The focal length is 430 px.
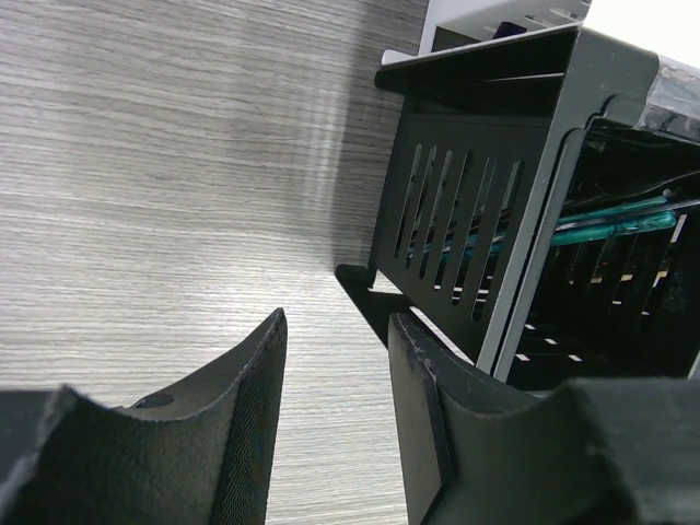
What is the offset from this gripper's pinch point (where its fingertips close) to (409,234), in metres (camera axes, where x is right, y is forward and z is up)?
(0.032, 0.058, 0.033)

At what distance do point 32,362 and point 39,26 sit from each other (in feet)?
0.49

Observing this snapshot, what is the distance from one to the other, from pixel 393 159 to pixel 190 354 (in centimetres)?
14.8

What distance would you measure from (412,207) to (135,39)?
0.14m

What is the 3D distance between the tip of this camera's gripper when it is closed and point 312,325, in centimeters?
9.7

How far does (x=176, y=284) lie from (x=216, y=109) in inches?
3.40

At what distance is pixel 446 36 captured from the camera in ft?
0.69

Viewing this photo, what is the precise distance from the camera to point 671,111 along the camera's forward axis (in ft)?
0.34

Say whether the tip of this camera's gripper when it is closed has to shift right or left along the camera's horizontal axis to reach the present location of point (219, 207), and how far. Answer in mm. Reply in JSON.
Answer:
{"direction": "left", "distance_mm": 60}

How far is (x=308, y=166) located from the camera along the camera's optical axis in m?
0.21

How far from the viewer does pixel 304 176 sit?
0.702 ft

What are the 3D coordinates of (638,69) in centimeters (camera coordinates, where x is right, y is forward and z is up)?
(6.8, 10.0, 4.6)

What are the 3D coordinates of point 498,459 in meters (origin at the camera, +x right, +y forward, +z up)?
(0.018, 0.052, -0.024)

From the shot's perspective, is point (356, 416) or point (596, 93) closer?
point (596, 93)

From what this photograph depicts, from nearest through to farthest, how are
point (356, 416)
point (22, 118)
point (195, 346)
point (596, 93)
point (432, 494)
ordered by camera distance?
1. point (432, 494)
2. point (596, 93)
3. point (22, 118)
4. point (195, 346)
5. point (356, 416)

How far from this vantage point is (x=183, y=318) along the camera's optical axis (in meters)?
0.22

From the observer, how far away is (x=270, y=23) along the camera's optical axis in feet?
0.61

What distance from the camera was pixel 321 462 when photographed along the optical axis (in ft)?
0.91

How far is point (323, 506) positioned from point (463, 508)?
261 mm

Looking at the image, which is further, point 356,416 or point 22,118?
point 356,416

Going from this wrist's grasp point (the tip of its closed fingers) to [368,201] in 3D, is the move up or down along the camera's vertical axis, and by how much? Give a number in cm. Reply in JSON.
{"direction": "up", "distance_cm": 5.2}

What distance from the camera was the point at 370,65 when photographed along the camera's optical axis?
205 millimetres

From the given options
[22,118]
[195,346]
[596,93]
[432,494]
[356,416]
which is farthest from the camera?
[356,416]

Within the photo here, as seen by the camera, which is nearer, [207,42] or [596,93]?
[596,93]

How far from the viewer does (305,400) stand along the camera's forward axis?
259mm

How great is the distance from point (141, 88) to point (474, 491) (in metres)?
0.19

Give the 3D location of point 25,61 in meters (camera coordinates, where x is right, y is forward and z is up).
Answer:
(-0.128, 0.167, 0.080)
